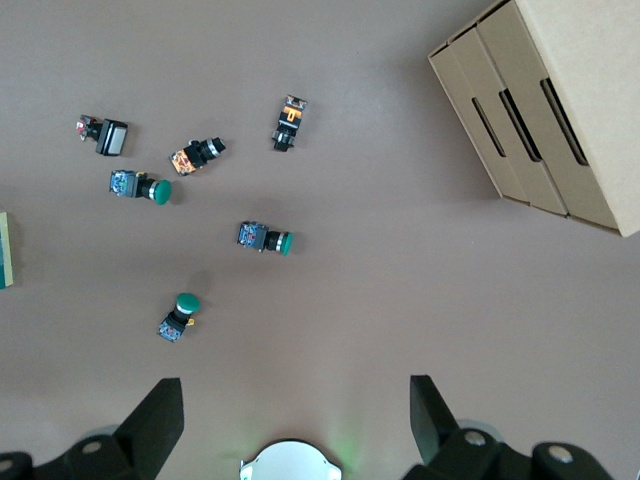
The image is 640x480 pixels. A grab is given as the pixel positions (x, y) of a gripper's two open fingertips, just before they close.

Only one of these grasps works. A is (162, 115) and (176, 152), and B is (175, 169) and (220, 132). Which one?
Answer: B

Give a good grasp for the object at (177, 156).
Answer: [[187, 136], [210, 170]]

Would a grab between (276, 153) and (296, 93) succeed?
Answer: Yes

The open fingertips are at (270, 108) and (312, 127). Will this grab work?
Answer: Yes

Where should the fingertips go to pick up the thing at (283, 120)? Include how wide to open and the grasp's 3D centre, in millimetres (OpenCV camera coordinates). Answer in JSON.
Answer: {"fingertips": [[273, 118], [305, 131]], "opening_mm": 50, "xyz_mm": [-48, -168, 559]}

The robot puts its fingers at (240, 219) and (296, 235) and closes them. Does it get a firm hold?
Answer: Yes

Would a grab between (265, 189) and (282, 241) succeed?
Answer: No

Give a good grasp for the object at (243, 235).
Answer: [[261, 254], [270, 218]]

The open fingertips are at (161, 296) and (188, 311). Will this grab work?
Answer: No

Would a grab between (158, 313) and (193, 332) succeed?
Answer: Yes

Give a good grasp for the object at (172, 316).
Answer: [[157, 307], [202, 331]]

